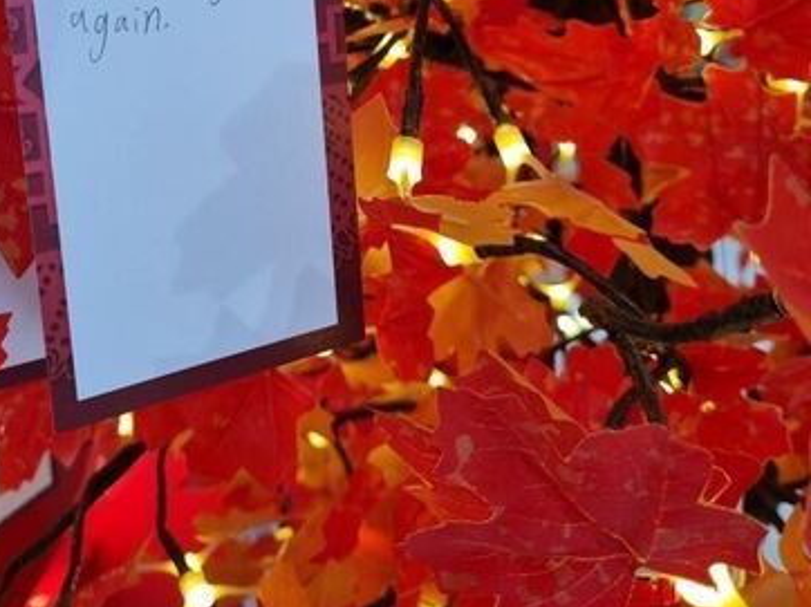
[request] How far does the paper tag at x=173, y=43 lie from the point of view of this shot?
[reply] 0.371m.
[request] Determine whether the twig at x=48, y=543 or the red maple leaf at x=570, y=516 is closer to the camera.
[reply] The red maple leaf.
